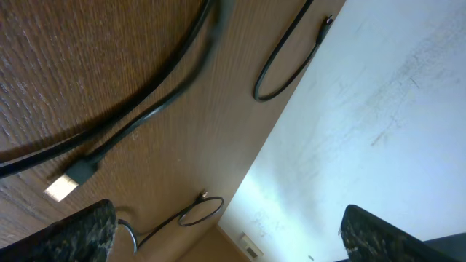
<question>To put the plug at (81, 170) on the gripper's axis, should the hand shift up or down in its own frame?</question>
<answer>down</answer>
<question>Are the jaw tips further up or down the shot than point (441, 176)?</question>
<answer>down</answer>
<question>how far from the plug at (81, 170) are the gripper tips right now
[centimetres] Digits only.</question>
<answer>12.9</answer>
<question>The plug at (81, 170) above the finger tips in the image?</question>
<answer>yes</answer>
